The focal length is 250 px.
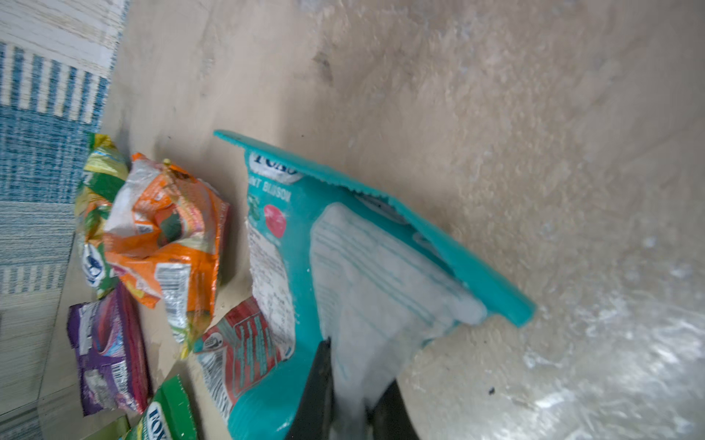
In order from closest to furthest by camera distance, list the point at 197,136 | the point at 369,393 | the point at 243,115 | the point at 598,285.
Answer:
the point at 369,393
the point at 598,285
the point at 243,115
the point at 197,136

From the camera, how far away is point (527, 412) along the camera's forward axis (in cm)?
10.1

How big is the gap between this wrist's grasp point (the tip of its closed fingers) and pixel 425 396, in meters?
0.056

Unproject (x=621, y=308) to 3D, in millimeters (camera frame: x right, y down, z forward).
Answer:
(96, 30, 87)

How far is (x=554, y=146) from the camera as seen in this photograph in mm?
95

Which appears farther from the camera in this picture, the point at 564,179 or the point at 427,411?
the point at 427,411

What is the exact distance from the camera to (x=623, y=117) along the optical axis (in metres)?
0.086

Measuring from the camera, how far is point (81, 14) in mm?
286

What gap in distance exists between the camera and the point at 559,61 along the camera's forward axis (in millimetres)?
94

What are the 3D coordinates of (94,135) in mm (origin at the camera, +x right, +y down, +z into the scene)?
(-262, -79, 255)

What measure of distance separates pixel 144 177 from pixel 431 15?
0.211m

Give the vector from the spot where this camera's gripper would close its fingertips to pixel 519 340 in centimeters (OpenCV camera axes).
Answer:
(7.1, -0.3, 0.8)

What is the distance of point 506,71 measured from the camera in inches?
4.04

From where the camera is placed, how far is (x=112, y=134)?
31.0 centimetres

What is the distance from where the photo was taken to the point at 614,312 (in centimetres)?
8.8

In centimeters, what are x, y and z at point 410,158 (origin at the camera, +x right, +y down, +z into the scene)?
(3.1, -2.7, 12.3)

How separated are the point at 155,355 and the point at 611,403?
36.0 centimetres

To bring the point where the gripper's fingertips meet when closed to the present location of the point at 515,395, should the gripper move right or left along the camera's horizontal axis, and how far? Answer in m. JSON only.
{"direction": "right", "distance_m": 0.071}

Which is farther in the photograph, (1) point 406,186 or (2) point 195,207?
(2) point 195,207

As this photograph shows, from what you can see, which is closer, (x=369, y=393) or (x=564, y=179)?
(x=369, y=393)

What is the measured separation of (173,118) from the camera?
234mm

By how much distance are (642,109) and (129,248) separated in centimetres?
26.0

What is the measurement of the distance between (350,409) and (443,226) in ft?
0.260

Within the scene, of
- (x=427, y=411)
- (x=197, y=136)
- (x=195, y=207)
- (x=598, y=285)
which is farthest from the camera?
(x=197, y=136)

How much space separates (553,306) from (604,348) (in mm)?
19

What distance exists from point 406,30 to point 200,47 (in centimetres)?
18.3

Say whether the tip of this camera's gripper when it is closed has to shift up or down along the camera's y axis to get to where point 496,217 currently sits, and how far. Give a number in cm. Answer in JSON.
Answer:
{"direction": "up", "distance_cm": 5.0}
